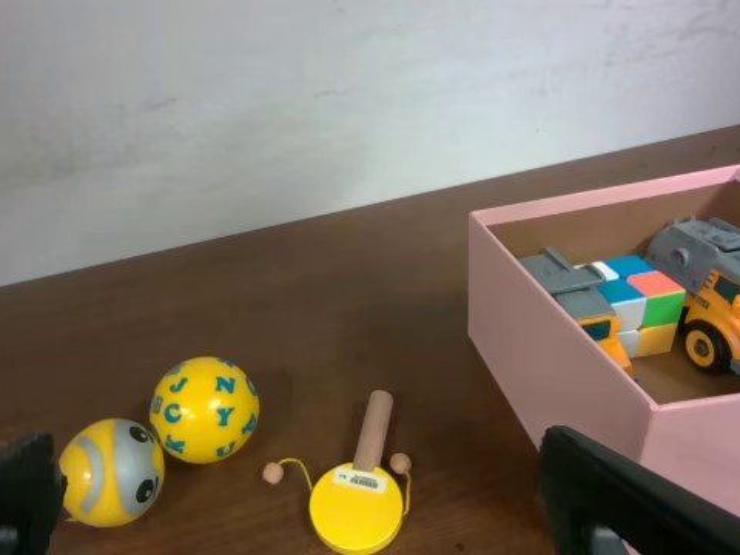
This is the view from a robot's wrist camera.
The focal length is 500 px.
Input: If the gripper moved a little to the left in this view, would it get closer to the face ball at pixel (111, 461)?
Output: Yes.
Input: For someone facing the camera, would it be right to tell them the truck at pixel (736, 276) is on their right compared to the face ball?
Output: No.
Input: If someone viewed this photo upside down, would the face ball look lower than the truck to them?
Output: No.
